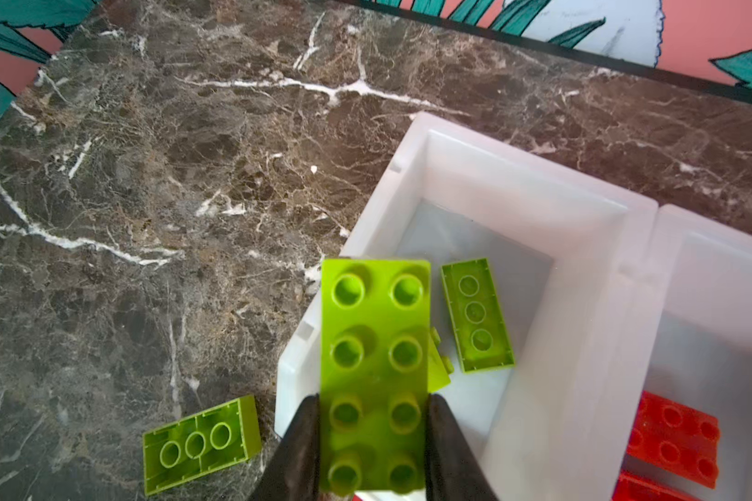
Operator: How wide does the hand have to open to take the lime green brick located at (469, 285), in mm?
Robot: About 31 mm across.
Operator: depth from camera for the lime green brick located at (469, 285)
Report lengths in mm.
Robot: Depth: 201 mm.
